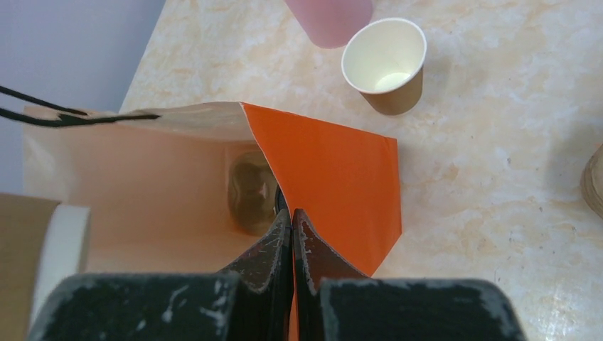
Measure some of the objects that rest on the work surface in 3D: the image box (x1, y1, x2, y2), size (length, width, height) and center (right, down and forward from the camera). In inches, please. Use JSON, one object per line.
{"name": "brown paper cup", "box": [341, 18, 427, 115], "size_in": [3.4, 3.4, 3.6], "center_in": [4.1, -4.3, 14.2]}

